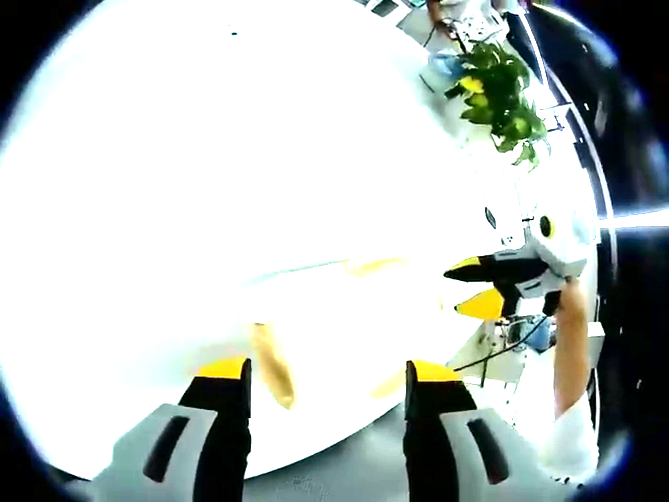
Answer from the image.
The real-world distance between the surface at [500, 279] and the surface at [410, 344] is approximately 156 mm.
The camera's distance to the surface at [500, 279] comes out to 205 mm.
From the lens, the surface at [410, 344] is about 289 mm away.
